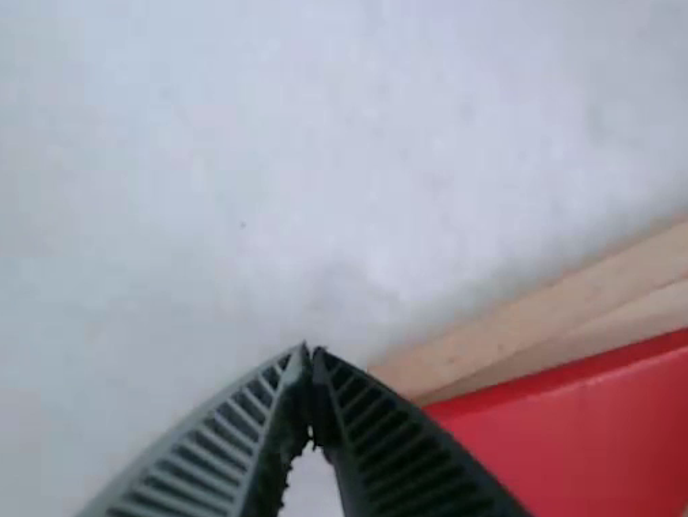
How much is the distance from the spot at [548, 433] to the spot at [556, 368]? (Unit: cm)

1.3 cm

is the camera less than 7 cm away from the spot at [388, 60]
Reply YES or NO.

NO

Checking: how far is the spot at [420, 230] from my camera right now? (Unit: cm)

12.8 cm

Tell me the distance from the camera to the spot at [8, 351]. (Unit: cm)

13.6 cm

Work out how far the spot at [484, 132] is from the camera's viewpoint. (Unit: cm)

12.6 cm

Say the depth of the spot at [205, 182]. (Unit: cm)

13.0 cm

